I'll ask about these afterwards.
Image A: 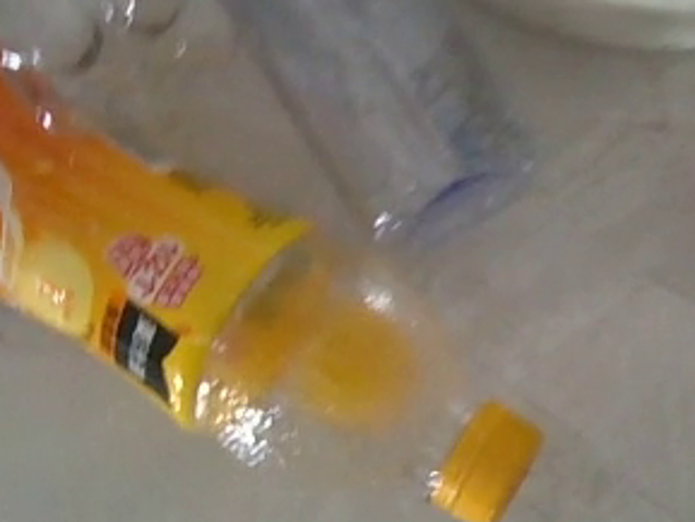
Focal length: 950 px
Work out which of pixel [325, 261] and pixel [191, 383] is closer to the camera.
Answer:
pixel [191, 383]
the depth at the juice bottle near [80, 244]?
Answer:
25.2 cm
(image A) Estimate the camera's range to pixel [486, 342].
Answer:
27.8 cm
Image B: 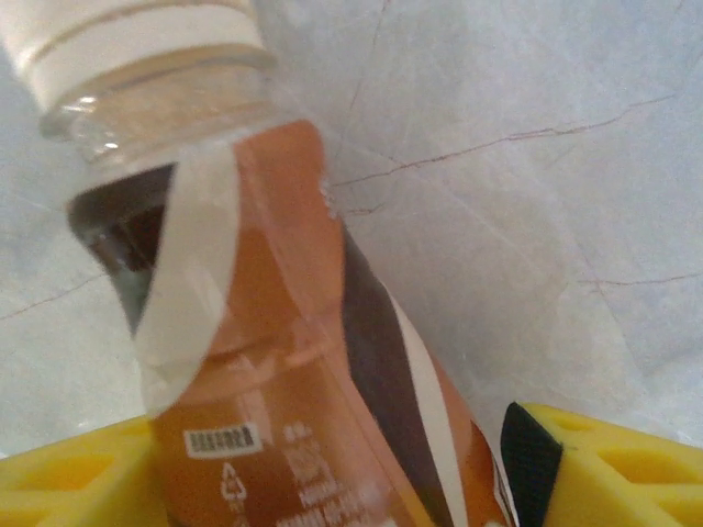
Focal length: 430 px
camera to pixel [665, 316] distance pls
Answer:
9.2 cm
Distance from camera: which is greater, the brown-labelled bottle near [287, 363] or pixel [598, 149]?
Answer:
pixel [598, 149]
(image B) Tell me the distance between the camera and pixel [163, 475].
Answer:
6.3 cm
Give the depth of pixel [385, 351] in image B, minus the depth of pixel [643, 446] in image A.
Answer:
-19.5 cm
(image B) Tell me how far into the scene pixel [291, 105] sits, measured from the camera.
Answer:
7.9 cm
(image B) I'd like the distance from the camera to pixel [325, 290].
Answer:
6.2 cm
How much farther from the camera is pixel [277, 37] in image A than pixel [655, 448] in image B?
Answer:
18.7 cm
